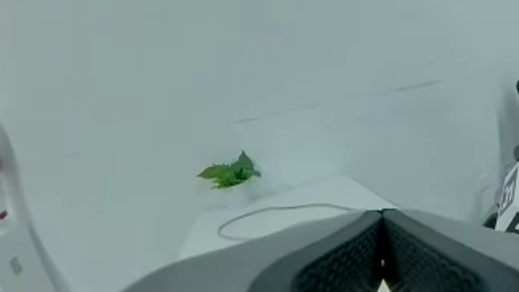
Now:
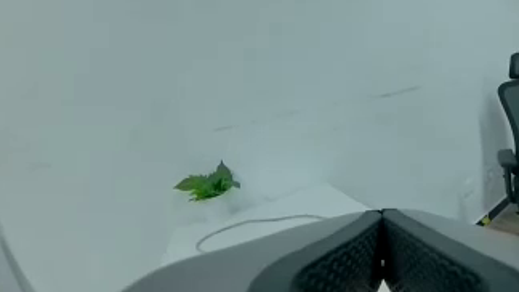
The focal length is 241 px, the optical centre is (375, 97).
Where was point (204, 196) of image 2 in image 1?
[226, 184]
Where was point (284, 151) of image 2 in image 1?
[303, 142]
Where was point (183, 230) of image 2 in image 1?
[205, 216]
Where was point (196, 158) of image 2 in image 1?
[216, 149]
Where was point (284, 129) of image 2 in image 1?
[303, 121]
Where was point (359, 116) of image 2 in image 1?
[377, 109]
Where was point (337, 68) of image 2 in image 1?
[355, 62]
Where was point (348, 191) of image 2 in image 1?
[366, 183]
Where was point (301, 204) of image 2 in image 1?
[319, 194]
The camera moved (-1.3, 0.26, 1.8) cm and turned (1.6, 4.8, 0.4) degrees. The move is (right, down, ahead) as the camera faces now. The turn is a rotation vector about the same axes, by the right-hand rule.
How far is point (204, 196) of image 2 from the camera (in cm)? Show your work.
Match in image 1: (226, 184)
Lens distortion: too large to triangulate
Depth ≈ 65.9 cm
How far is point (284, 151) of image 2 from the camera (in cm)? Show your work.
Match in image 1: (303, 142)
Lens distortion: small
Without the rotation = (303, 142) rotated by (-1.6, -4.8, -0.4) degrees = (280, 151)
Shift in x = 280 - 284 = -4 px, too small to triangulate
Depth ≈ 91.7 cm
